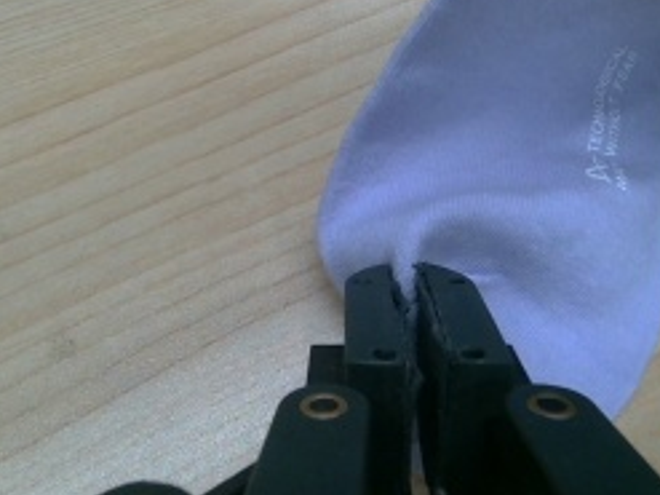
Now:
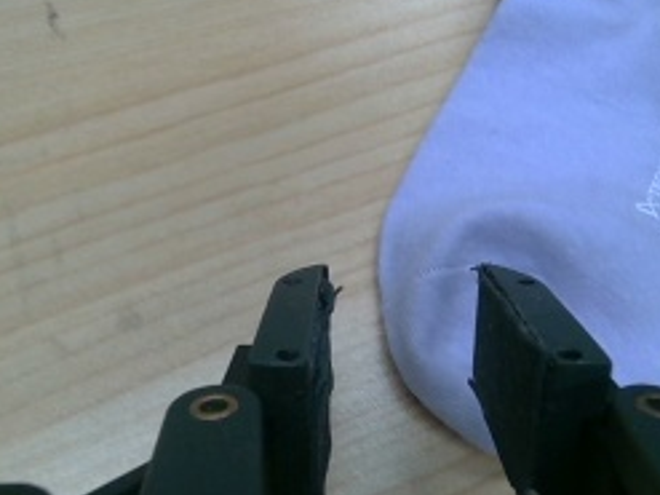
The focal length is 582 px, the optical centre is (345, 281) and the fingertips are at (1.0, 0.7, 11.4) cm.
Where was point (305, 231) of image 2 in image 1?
[251, 231]
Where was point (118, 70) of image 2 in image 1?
[36, 69]
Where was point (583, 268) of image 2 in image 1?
[547, 261]
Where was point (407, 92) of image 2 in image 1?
[355, 66]
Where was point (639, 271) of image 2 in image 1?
[604, 253]
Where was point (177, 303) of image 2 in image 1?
[115, 324]
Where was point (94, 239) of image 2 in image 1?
[20, 260]
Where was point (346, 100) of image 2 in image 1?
[289, 81]
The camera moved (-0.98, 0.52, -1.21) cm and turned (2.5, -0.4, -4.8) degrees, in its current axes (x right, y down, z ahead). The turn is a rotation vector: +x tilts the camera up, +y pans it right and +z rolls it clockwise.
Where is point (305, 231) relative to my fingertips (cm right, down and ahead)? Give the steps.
Same point in image 1: (251, 231)
Lens distortion: small
Without the rotation = (251, 231) rotated by (-2.5, 0.4, 4.8) degrees = (259, 249)
Parallax in x = 259 − 305 = -46 px
Pixels from centre = 259 − 345 = -86 px
Depth = (focal length × move right − pixels from centre × move ahead) ÷ parallax = (582 × (-0.98) − (-86) × (-1.21)) ÷ (-46) = (-570.36 − 104.06) ÷ (-46) = -674.42 ÷ (-46) = 14.7 cm
Right of the camera = (x − centre x) × depth ÷ focal length = (305 − 345) × 14.7 ÷ 582 = -1.0 cm
Down from the camera = (y − centre y) × depth ÷ focal length = (231 − 281) × 14.7 ÷ 582 = -1.3 cm
Offset = (right, down, depth) − fingertips = (-1.0, -1.3, 14.7) − (1.0, 0.7, 11.4) = (-2.0, -2.0, 3.3) cm
If I closed now, would that point be between the fingertips? no
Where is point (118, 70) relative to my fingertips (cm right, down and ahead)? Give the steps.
Same point in image 1: (36, 69)
Lens distortion: small
Without the rotation = (36, 69) rotated by (-2.5, 0.4, 4.8) degrees = (63, 74)
Parallax in x = 63 − 118 = -55 px
Pixels from centre = 63 − 345 = -282 px
Depth = (focal length × move right − pixels from centre × move ahead) ÷ parallax = (582 × (-0.98) − (-282) × (-1.21)) ÷ (-55) = (-570.36 − 341.22) ÷ (-55) = -911.58 ÷ (-55) = 16.6 cm
Right of the camera = (x − centre x) × depth ÷ focal length = (118 − 345) × 16.6 ÷ 582 = -6.5 cm
Down from the camera = (y − centre y) × depth ÷ focal length = (70 − 281) × 16.6 ÷ 582 = -6.0 cm
Offset = (right, down, depth) − fingertips = (-6.5, -6.0, 16.6) − (1.0, 0.7, 11.4) = (-7.5, -6.7, 5.2) cm
If I closed now, would that point be between the fingertips? no
